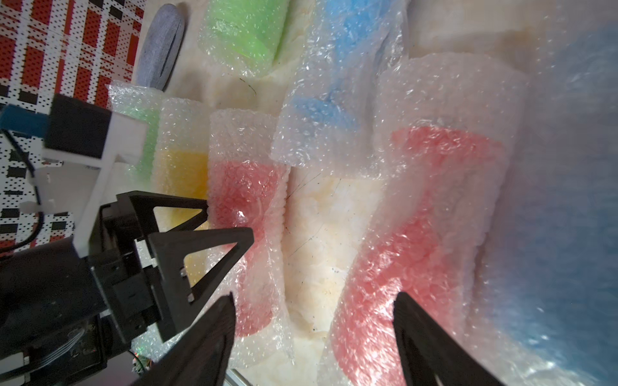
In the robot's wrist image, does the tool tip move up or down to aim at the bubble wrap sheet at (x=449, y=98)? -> up
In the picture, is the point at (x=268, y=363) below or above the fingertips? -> below
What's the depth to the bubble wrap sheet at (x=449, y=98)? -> around 141 mm
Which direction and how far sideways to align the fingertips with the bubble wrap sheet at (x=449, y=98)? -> 89 mm right
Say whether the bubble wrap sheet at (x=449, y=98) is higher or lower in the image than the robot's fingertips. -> higher
